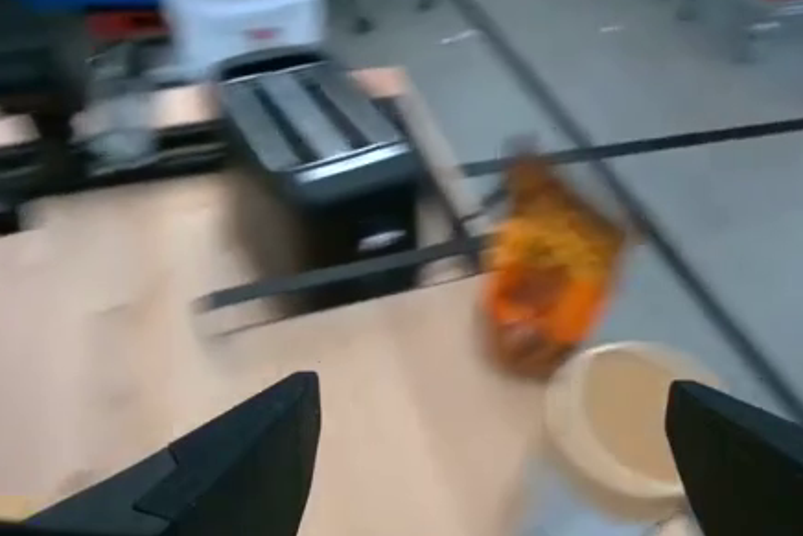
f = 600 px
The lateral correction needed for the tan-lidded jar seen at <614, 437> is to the right.
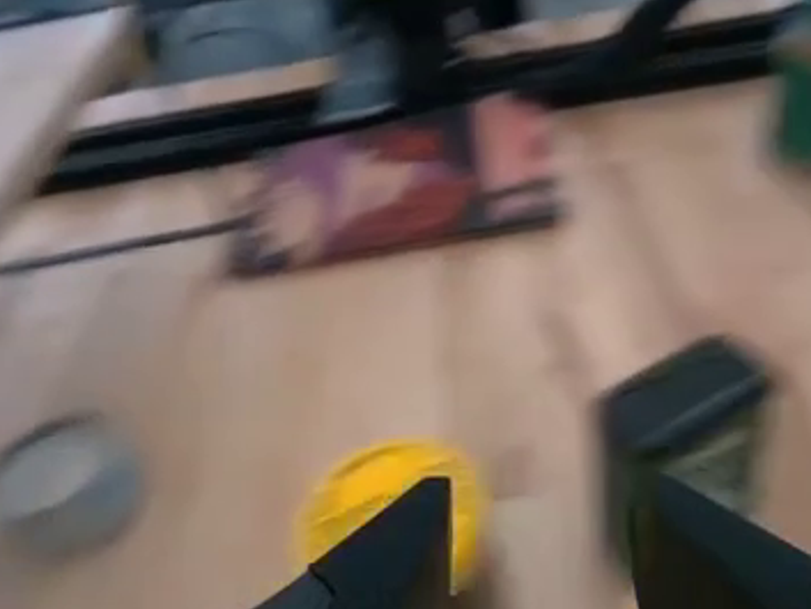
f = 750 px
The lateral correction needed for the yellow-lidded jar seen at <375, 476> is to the left.
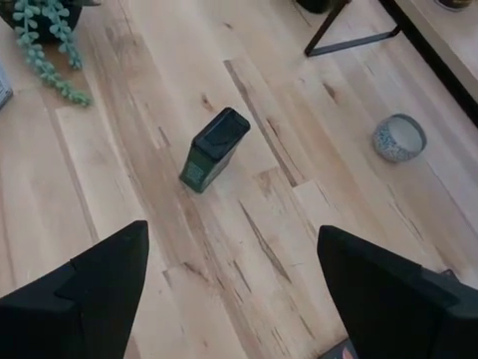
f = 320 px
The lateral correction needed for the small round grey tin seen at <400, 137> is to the right.
